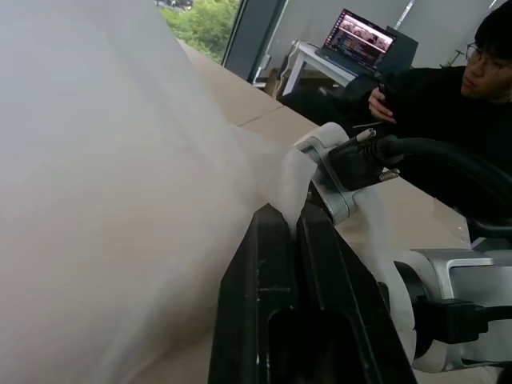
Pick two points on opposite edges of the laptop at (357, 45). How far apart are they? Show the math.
Physical size ≈ 26.8 cm
Edge pixels: (331, 31), (382, 59)
Size in the image = √((382 − 331)² + (59 − 31)²) = 58 px
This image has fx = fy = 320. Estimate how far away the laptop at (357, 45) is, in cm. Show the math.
Depth = focal length × physical size / size in the image = 320 × 26.8 / 58 = 147.9 cm
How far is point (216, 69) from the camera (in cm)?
64.6
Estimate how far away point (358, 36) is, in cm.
138.6
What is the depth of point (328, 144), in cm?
13.2
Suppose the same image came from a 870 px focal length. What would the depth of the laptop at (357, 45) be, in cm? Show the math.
Depth = focal length × physical size / size in the image = 870 × 26.8 / 58 = 402.0 cm
